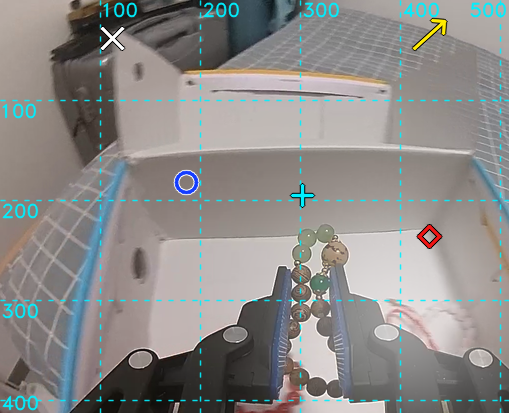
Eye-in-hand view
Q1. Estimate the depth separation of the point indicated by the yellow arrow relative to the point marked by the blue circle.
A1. Approx. 21.9 inches

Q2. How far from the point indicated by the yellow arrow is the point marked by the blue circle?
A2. Approx. 45.1 inches

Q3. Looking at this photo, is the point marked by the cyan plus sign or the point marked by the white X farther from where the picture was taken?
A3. The point marked by the white X

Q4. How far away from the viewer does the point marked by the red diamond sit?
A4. Approx. 12.6 inches

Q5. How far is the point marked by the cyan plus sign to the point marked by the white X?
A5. Approx. 23.3 inches

